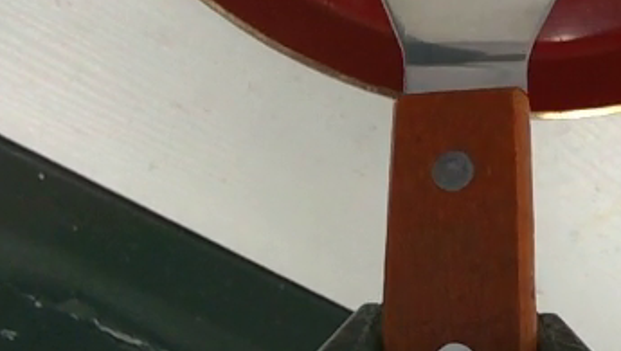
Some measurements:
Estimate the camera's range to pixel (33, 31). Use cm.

27.7

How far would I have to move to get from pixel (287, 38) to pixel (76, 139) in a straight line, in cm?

9.5

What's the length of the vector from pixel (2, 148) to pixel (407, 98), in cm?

20.7

